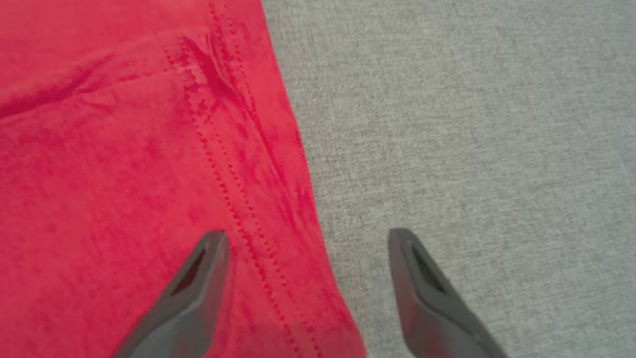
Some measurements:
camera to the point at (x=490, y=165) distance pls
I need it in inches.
roughly 5.9in
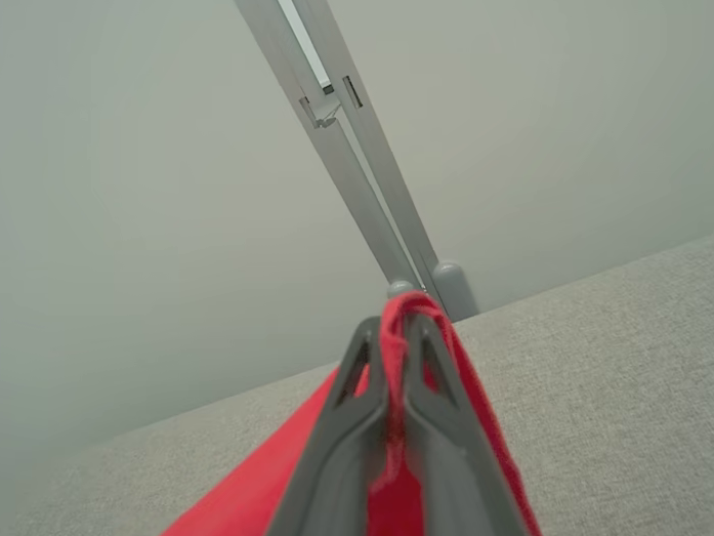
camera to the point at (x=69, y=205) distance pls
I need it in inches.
roughly 24.8in
